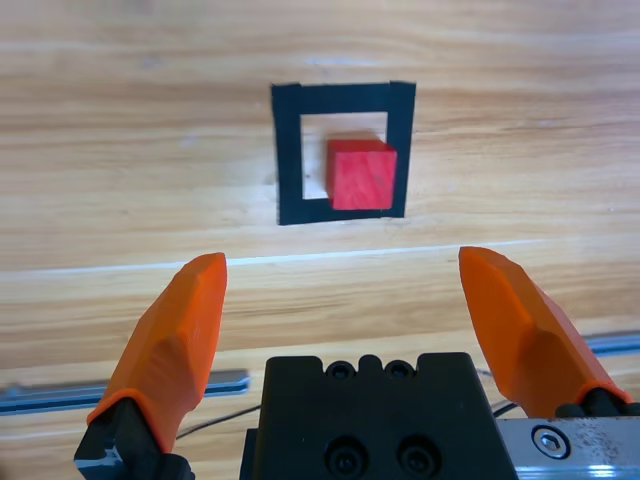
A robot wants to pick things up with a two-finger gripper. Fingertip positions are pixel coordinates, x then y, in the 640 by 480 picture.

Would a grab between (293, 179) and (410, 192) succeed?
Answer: Yes

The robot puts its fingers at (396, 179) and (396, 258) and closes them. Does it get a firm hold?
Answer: No

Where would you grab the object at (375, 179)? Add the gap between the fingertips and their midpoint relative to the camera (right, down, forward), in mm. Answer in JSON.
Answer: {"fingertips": [[312, 169], [396, 168]], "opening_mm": 62, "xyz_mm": [26, -54, 287]}

